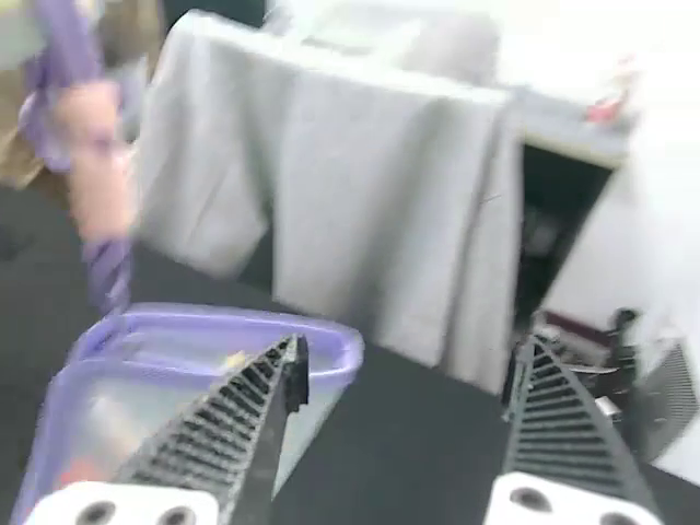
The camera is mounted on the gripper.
Comparing how far the point at (463, 503) and the point at (489, 405) are from the camera, the nearer is the point at (463, 503).
When the point at (46, 488) and the point at (295, 423) are compared by distance to the camera, the closer is the point at (46, 488).
The picture puts the point at (436, 443) at a depth of 43.7 cm.
In this photo, of the point at (520, 277) and the point at (628, 269), the one closer to the camera is the point at (628, 269).
Going straight from the point at (489, 405) to the point at (46, 488) covers 37.8 cm.
